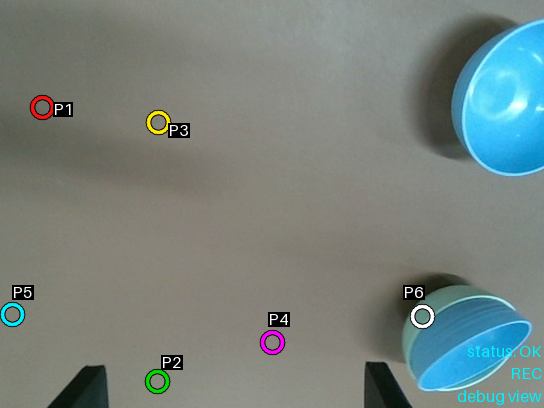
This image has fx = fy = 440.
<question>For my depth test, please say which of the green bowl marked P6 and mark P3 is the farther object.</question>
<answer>the green bowl marked P6</answer>
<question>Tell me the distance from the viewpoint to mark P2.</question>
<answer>0.490 metres</answer>
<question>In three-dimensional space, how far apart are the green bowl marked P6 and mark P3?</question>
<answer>0.337 metres</answer>
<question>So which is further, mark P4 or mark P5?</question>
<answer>mark P4</answer>
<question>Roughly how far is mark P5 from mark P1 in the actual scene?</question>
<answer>0.213 metres</answer>
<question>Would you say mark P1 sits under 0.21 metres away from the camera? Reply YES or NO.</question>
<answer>NO</answer>
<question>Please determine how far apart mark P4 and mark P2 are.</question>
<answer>0.138 metres</answer>
